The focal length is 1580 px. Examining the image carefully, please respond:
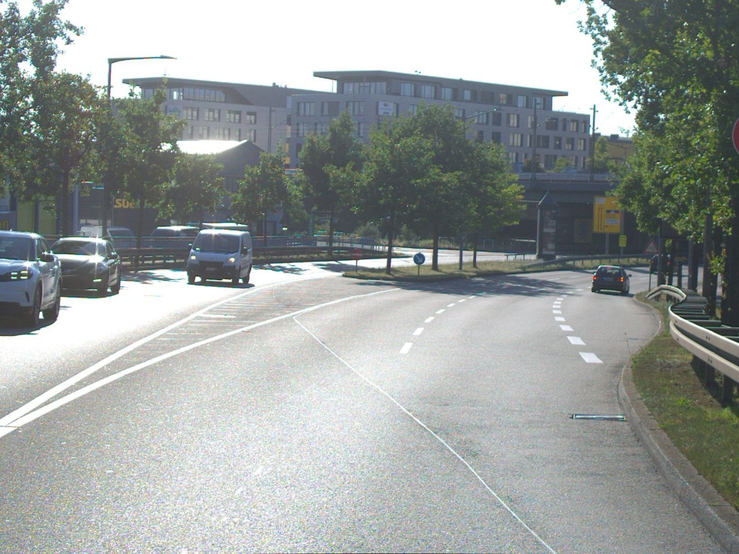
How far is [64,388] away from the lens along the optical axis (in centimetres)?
1611

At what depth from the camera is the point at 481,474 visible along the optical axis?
1127 cm

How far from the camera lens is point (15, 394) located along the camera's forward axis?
15522 millimetres

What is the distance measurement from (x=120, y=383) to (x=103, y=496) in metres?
7.39

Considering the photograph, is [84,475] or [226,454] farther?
[226,454]

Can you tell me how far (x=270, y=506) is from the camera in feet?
31.3

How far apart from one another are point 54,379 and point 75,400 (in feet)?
7.23

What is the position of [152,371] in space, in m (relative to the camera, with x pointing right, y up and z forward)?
(-2.55, -1.11, 18.62)

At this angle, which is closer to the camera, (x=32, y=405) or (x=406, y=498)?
(x=406, y=498)

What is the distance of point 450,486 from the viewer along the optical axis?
1054 centimetres

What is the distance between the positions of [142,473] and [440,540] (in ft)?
8.74

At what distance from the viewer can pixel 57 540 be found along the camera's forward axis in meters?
8.15

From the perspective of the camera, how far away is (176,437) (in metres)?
12.5

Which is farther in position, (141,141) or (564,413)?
(141,141)

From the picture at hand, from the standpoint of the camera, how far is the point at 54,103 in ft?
151

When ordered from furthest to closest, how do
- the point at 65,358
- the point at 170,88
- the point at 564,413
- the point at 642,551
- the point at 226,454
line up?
the point at 170,88 → the point at 65,358 → the point at 564,413 → the point at 226,454 → the point at 642,551

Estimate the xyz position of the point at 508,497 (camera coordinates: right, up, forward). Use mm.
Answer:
(888, -1404, 10113)

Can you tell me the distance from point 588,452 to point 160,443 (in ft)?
11.2

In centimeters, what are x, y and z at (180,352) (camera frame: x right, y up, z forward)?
(-266, -105, 2226)

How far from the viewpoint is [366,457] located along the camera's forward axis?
11.9m

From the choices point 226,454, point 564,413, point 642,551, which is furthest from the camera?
point 564,413

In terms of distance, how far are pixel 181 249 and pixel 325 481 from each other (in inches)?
2532

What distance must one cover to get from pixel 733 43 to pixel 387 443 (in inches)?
364
